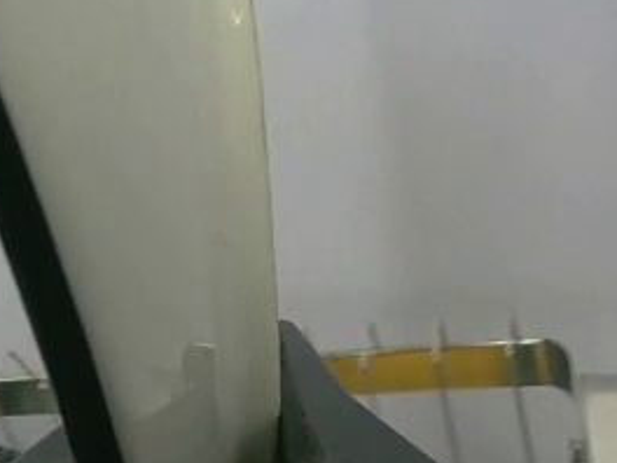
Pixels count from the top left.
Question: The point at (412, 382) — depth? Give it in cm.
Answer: 39.9 centimetres

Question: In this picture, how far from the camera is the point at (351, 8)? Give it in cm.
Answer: 43.7 centimetres

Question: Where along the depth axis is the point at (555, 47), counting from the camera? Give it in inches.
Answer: 16.2 inches

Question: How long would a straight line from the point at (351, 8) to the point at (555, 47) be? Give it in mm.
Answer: 95 millimetres

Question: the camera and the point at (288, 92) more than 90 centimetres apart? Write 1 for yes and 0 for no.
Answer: 0

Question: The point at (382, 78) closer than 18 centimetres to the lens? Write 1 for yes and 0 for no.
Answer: 0

